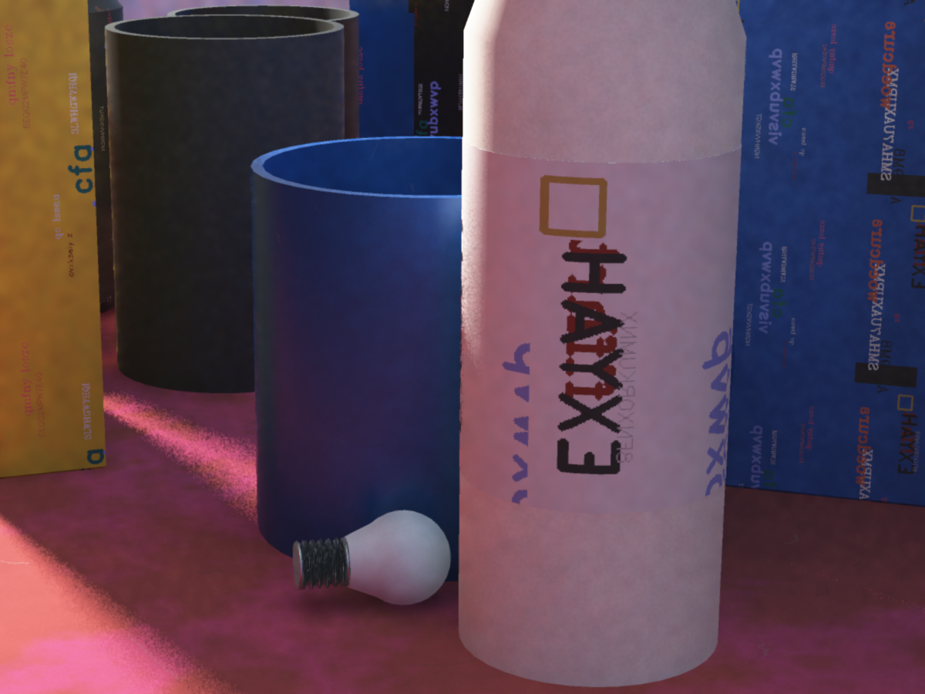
What distance separates the bulb at (379, 559) from the camera? Round it. Answer in a sentence. Answer: The camera is 0.46 m from the bulb at (379, 559).
What distance separates the mug at (201, 178) from the camera? Round it. Answer in a sentence. Answer: The camera is 0.62 m from the mug at (201, 178).
What distance separates point (433, 109) from the camera? Round it. Answer in a sentence. Answer: The camera is 0.75 m from point (433, 109).
What distance separates point (42, 90) from the camera? Round it. Answer in a sentence. Answer: The camera is 0.53 m from point (42, 90).
What distance separates point (797, 639) from the camera? Round it. Answer in a sentence. Answer: The camera is 0.45 m from point (797, 639).
What distance separates point (21, 82) from the camera? Round it. Answer in a sentence. Answer: The camera is 0.53 m from point (21, 82).
Using depth, how far is the mug at (201, 178) from the bulb at (379, 559)? Round it. Tell me briefly. Answer: Approximately 0.20 m.
